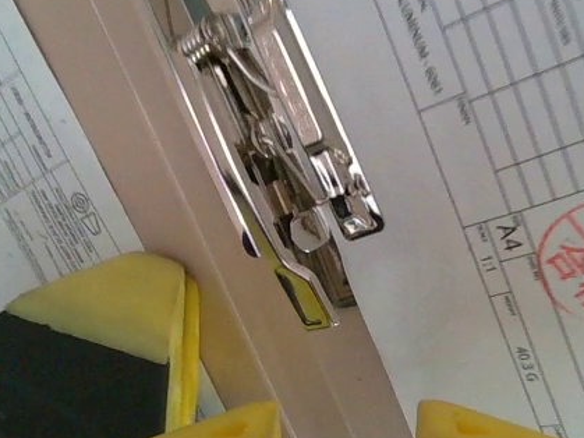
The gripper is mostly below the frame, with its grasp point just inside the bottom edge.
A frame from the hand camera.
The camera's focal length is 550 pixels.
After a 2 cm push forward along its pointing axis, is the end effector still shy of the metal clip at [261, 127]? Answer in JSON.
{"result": true}
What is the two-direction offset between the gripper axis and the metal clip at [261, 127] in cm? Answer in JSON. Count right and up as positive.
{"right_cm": -2, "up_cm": 4}
